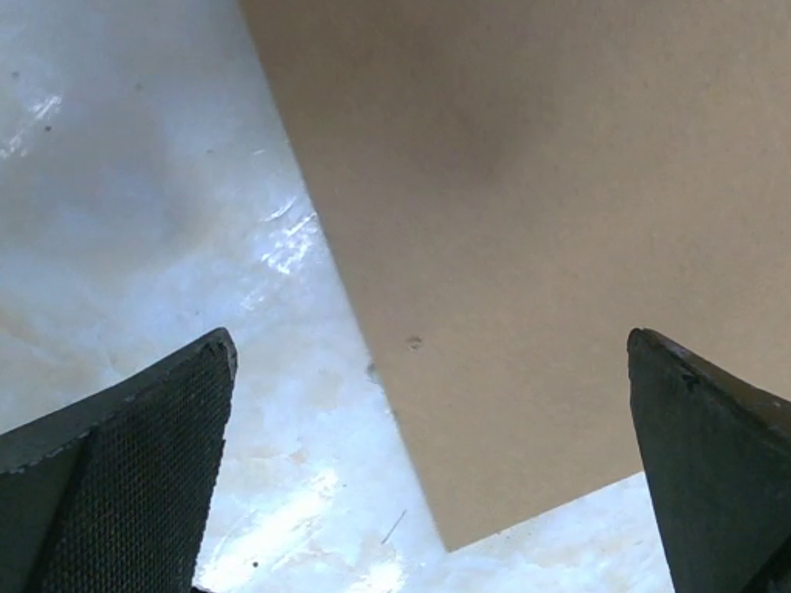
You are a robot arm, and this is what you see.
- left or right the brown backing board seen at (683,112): right
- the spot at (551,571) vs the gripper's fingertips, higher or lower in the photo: lower
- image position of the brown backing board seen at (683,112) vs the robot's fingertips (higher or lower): higher
